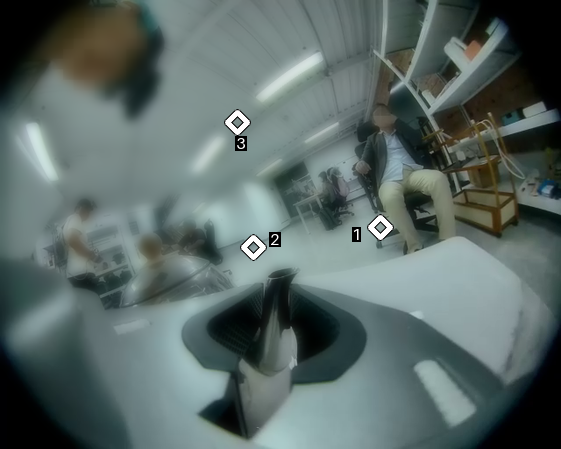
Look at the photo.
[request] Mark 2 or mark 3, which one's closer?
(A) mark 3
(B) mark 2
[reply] (A) mark 3
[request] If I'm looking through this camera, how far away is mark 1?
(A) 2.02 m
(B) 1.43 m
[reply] (B) 1.43 m
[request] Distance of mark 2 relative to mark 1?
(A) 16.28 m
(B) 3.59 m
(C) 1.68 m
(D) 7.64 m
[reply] (B) 3.59 m
